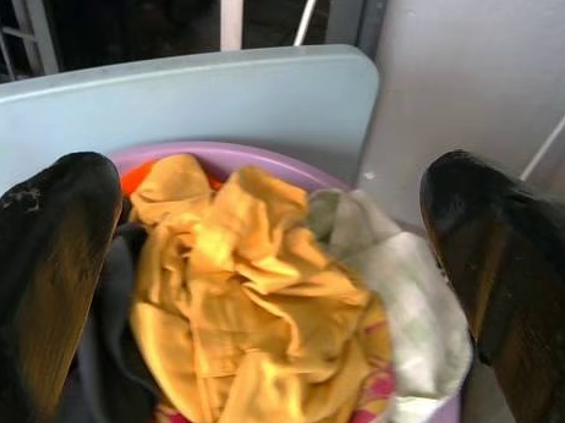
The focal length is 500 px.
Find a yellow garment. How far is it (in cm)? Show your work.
Pixel: (252, 327)
Edges: (135, 296), (376, 296)
Apparent size = 376 - 135 = 241 px
Real size ≈ 13.6 cm
Depth = focal length × real size / apparent size = 500 × 13.6 / 241 = 28.2 cm
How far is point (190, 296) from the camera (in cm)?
27.4
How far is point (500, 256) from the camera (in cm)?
7.6
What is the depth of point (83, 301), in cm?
8.4
